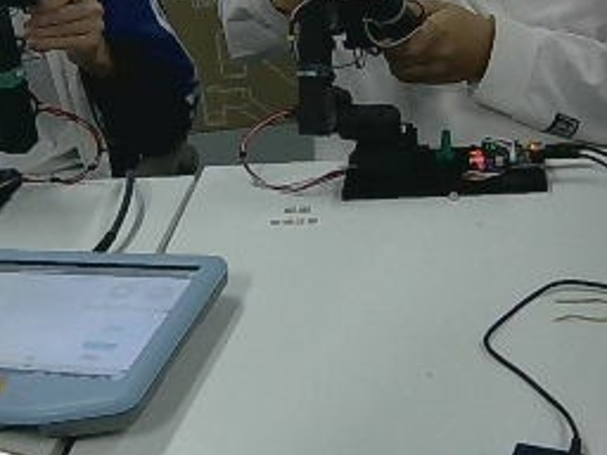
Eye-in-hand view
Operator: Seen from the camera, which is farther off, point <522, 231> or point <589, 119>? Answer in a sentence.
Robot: Point <589, 119> lies farther out.
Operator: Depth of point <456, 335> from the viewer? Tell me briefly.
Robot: Approximately 86.5 cm.
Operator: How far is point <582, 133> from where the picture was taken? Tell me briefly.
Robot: About 130.9 cm from the camera.
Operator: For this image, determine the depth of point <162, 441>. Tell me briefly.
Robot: Roughly 79.4 cm.
